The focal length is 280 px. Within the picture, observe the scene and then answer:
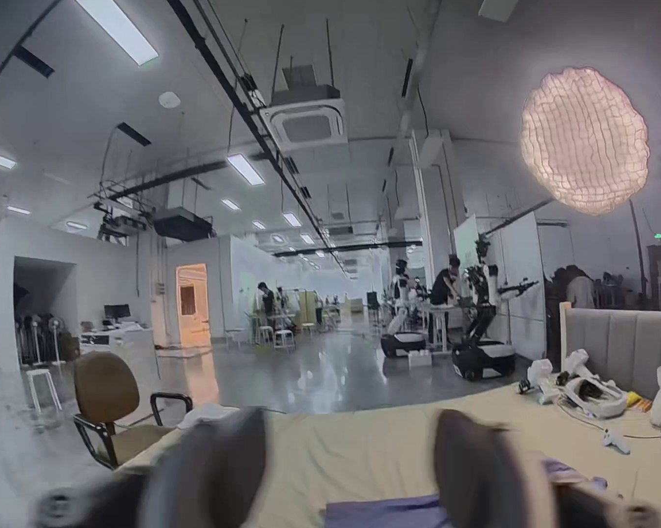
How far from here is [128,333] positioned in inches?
79.67

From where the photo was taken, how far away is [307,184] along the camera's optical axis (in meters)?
8.66

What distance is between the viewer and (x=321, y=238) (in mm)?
8239

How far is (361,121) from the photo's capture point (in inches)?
239.88

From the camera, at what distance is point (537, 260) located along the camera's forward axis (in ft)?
8.08

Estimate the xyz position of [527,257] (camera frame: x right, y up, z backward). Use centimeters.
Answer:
(227.5, 13.2, -268.5)

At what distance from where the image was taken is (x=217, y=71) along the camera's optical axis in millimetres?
2561

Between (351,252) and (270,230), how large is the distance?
2.59 meters

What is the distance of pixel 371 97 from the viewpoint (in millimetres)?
5271

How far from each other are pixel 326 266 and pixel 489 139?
604.9 centimetres

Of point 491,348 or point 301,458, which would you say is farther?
point 491,348

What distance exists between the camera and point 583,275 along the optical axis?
2.62 meters

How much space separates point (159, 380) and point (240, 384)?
4.522ft

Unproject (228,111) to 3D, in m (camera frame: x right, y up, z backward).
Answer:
(-2.204, 3.287, -5.158)

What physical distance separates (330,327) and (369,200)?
4.25 m

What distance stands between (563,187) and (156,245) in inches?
341.28

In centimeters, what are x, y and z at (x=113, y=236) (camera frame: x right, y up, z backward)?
(-621.0, 95.9, -640.5)

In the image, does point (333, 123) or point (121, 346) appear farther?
point (333, 123)

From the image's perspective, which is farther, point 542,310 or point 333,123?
point 333,123

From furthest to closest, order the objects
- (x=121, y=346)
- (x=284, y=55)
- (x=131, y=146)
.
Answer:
(x=131, y=146)
(x=284, y=55)
(x=121, y=346)

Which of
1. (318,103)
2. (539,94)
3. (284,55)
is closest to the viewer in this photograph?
(539,94)

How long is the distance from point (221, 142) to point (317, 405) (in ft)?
20.64

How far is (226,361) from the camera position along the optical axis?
16.281 ft
